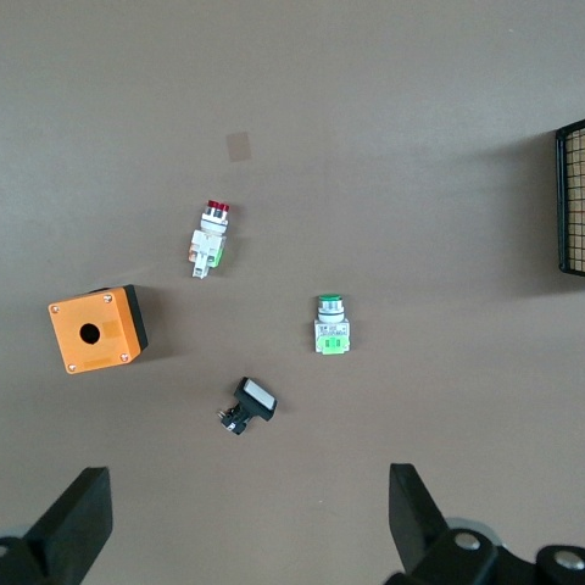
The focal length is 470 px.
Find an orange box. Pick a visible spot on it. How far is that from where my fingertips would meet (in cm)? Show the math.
Where the fingertips would meet: pixel (253, 476), depth ≈ 16.4 cm
Orange box: pixel (99, 326), depth ≈ 48.5 cm
Ahead = object depth - fingertip depth = 48.5 - 16.4 = 32.1 cm
Right of the fingertips ≈ -17.8 cm
Down from the fingertips ≈ -3.3 cm
Total distance = √(ahead² + right² + down²) = √(32.1² + (-17.8)² + (-3.3)²) = 36.9 cm
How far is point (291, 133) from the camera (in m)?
0.514
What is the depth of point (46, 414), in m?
0.573
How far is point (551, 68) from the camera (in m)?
0.499
